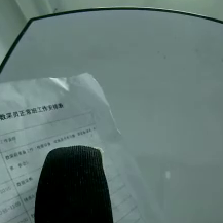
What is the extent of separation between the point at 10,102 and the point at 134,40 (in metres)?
0.39

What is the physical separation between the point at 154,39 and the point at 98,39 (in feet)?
0.51

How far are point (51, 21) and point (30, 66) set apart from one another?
0.796ft

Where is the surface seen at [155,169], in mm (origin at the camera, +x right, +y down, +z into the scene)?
(77, 93, 251)

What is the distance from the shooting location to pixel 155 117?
304 millimetres

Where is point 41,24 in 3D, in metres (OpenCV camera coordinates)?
(-0.241, -0.341, 0.534)

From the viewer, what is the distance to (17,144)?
0.386 feet

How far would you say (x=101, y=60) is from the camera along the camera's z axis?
1.291 ft

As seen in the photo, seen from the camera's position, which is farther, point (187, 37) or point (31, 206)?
point (187, 37)

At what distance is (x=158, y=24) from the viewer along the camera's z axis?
1.606 feet

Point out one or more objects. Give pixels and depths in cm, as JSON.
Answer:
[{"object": "paper", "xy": [11, 145], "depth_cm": 11.4}]

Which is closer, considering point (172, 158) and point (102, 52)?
point (172, 158)

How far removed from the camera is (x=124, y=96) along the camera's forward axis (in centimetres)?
33.1

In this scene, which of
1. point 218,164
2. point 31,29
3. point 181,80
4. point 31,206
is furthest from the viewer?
point 31,29

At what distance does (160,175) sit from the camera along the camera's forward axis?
0.804ft

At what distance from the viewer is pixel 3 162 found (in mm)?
104

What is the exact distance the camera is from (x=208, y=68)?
387 mm

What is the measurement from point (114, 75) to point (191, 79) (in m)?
0.18
